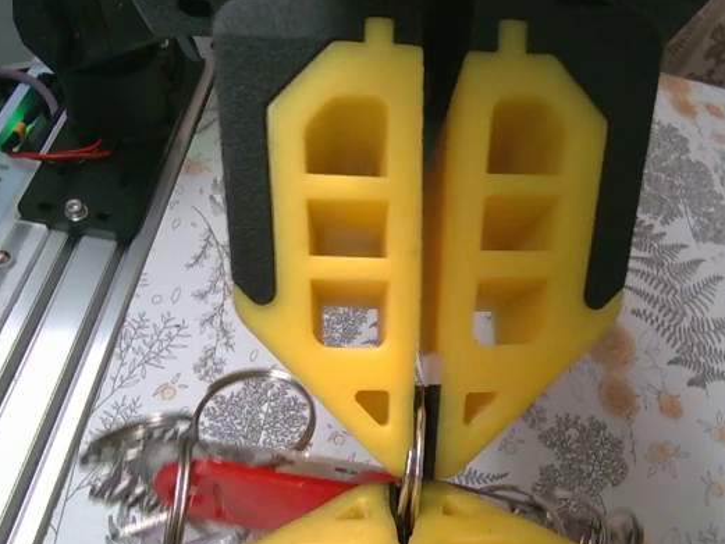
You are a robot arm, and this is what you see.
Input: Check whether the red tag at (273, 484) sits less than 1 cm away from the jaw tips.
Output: No.
